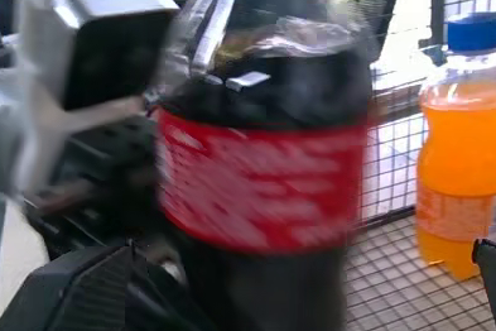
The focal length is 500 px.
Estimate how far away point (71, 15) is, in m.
0.150
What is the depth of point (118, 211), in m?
0.191
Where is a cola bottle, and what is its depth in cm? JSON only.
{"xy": [264, 87], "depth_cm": 11.2}
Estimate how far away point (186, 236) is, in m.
0.136
